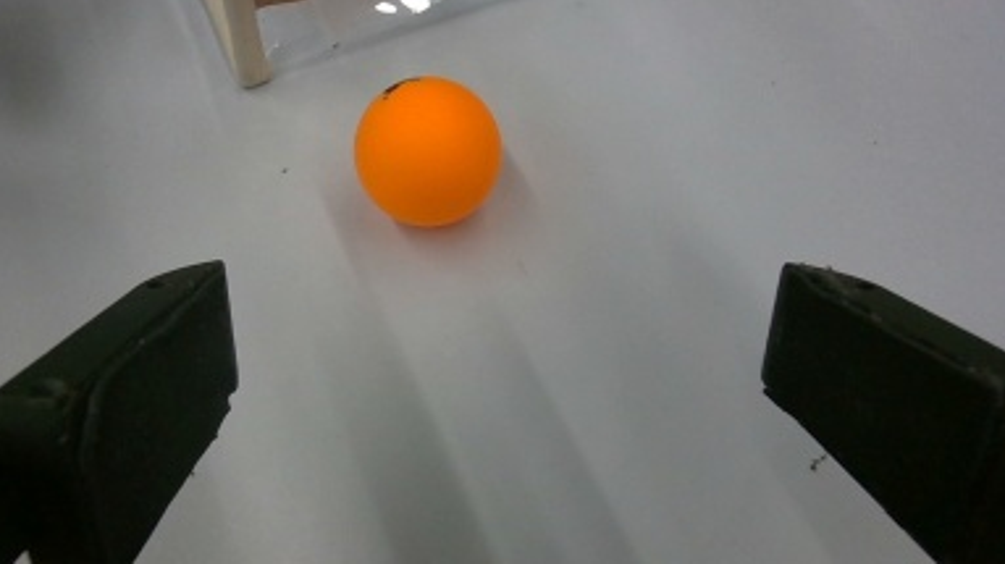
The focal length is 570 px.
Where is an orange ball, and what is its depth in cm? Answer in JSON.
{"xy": [426, 137], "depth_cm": 13.9}
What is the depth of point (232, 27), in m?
0.170
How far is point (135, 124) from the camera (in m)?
0.186
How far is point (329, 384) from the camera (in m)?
0.148
